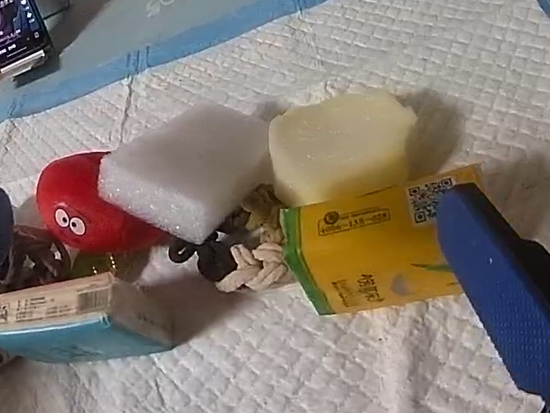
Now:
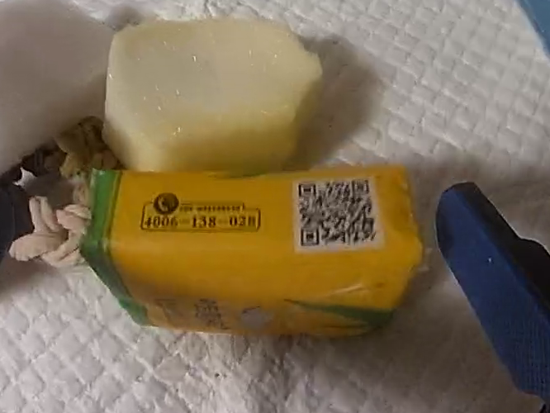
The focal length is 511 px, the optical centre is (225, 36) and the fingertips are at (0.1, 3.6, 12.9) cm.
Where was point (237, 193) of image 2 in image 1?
[373, 202]
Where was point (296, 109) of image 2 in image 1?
[404, 147]
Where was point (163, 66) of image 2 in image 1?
[308, 138]
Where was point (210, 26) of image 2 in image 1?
[334, 103]
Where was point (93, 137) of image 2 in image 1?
[268, 196]
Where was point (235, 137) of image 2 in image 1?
[366, 173]
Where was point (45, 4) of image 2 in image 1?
[214, 112]
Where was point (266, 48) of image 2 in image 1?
[376, 110]
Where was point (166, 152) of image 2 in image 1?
[322, 193]
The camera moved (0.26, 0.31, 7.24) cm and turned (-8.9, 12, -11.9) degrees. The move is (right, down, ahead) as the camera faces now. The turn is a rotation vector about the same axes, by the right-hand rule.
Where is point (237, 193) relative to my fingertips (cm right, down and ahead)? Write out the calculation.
Same point in image 1: (373, 202)
Lens distortion: too large to triangulate
Depth: about 10.5 cm
Right of the camera = (x - centre x) * depth / focal length = (237 - 225) * 10.5 / 511 = 0.2 cm
Down from the camera = (y - centre y) * depth / focal length = (193 - 36) * 10.5 / 511 = 3.2 cm
From the fingertips = (right, down, depth) - fingertips = (0.2, 3.2, 10.5) - (0.1, 3.6, 12.9) = (0.1, -0.4, -2.4) cm
Between the fingers? yes
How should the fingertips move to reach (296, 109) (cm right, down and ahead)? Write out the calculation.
Same point in image 1: (404, 147)
Lens distortion: too large to triangulate
Depth: about 14.7 cm
Right of the camera = (x - centre x) * depth / focal length = (296 - 225) * 14.7 / 511 = 2.0 cm
Down from the camera = (y - centre y) * depth / focal length = (109 - 36) * 14.7 / 511 = 2.1 cm
From the fingertips = (right, down, depth) - fingertips = (2.0, 2.1, 14.7) - (0.1, 3.6, 12.9) = (1.9, -1.5, 1.8) cm
Between the fingers? no
